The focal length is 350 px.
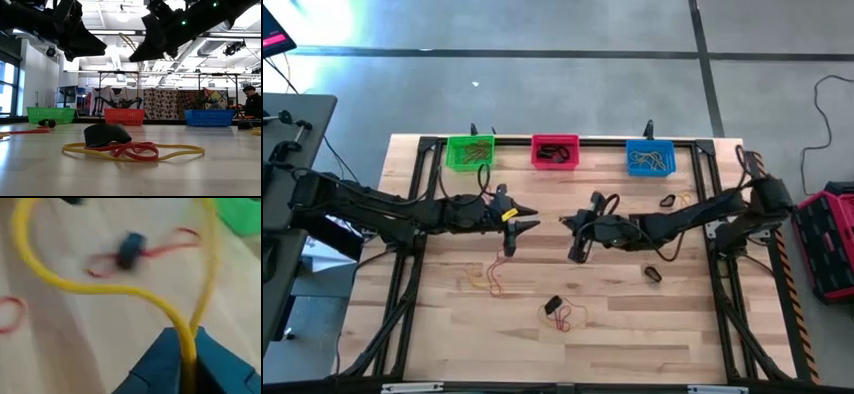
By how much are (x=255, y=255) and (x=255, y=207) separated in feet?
0.187

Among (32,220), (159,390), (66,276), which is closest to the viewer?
(159,390)

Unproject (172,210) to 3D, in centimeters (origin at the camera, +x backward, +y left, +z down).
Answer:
(-46.6, -5.6, -11.4)

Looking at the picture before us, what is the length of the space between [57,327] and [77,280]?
0.199ft

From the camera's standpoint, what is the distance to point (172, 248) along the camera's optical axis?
0.407 meters

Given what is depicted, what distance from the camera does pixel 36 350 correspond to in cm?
29.2

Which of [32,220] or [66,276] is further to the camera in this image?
[32,220]

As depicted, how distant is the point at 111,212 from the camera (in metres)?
0.445

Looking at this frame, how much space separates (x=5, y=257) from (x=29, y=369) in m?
0.138

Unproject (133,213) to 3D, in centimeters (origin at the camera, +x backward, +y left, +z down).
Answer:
(-44.8, -0.4, -10.5)

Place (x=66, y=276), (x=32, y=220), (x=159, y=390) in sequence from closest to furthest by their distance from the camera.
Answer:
(x=159, y=390) → (x=66, y=276) → (x=32, y=220)

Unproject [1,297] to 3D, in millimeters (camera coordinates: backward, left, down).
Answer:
(-327, 116, 1)

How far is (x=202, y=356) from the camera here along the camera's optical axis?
0.081m

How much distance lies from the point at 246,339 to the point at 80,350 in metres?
0.150

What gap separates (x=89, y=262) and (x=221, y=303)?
0.142 metres

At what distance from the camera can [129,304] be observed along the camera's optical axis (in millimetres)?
339

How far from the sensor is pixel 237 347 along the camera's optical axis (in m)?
0.315

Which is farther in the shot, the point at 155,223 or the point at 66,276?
the point at 155,223

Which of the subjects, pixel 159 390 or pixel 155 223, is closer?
pixel 159 390

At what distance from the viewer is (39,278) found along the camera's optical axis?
0.348 meters

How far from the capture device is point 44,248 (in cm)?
38.1

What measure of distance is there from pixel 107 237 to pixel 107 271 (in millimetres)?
59

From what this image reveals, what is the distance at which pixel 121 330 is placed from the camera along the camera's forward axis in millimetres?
316
